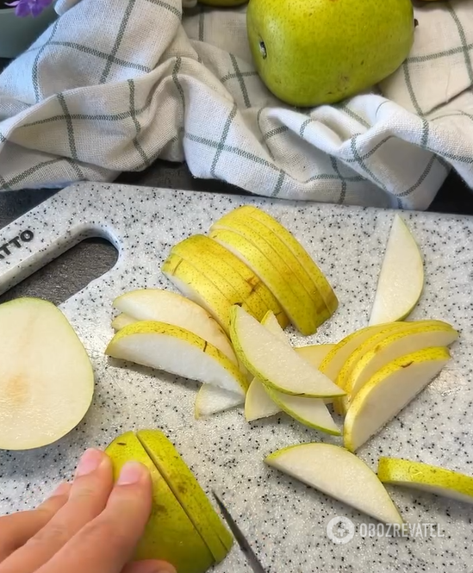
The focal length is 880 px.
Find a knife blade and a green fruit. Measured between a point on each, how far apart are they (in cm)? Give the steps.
Knife blade: pixel (239, 538), depth ≈ 41.9 cm
Green fruit: pixel (187, 492), depth ≈ 40.3 cm
Difference in the image plane ≈ 3.5 cm
Depth difference = 41.9 - 40.3 = 1.6 cm
Distance = √(difference in the image plane² + depth difference²) = √(3.5² + 1.6²) = 3.8 cm
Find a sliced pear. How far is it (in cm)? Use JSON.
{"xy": [176, 353], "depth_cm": 43.6}
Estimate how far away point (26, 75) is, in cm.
47.9
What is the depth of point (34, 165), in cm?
48.9
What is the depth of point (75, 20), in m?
0.475
